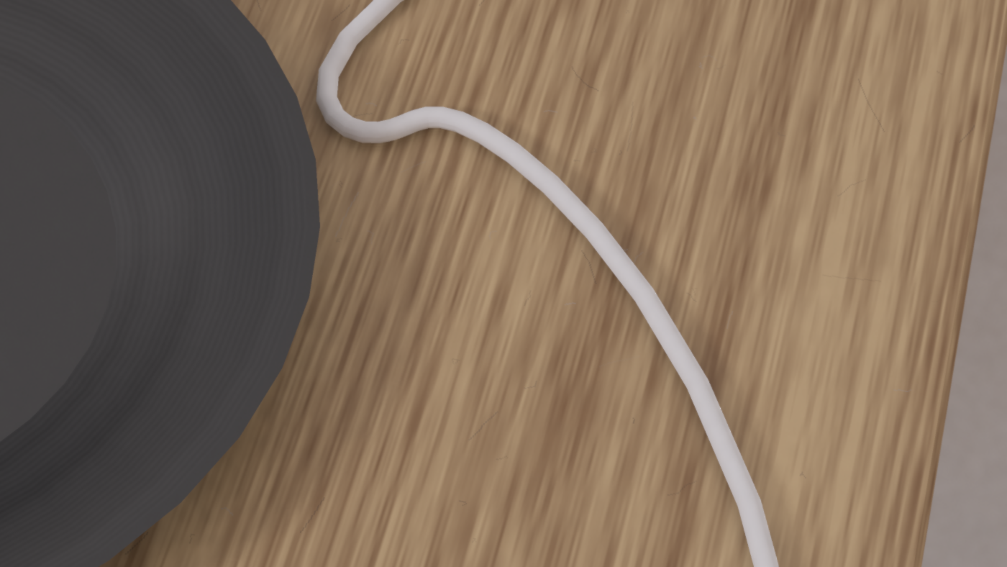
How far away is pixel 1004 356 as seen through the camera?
4.685 ft

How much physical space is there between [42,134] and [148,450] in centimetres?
11.5

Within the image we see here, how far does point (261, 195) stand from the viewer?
62.7cm

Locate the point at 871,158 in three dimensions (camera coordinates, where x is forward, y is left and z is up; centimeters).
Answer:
(65.9, -9.9, 3.4)

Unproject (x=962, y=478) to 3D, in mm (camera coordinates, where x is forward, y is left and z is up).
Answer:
(1378, -259, -110)

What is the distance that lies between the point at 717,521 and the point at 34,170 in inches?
8.05

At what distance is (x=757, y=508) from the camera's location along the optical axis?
58.7cm

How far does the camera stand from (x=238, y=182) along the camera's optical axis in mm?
632

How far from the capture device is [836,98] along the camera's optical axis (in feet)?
2.204

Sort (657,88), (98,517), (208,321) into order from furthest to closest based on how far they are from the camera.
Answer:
(657,88) → (208,321) → (98,517)

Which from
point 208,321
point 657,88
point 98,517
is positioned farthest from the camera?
point 657,88

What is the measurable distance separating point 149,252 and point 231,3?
77 millimetres

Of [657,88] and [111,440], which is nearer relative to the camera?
[111,440]

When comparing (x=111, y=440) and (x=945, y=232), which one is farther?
(x=945, y=232)

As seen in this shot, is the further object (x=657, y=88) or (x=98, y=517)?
(x=657, y=88)

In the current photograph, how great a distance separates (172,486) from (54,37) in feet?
0.514

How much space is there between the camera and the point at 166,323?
61.2 centimetres

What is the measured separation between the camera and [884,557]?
23.08 inches

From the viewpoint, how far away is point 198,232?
627 millimetres

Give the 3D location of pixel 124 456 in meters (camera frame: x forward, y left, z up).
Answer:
(0.583, 0.091, -0.041)

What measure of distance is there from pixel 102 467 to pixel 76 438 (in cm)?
1.4

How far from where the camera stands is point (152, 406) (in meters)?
0.593
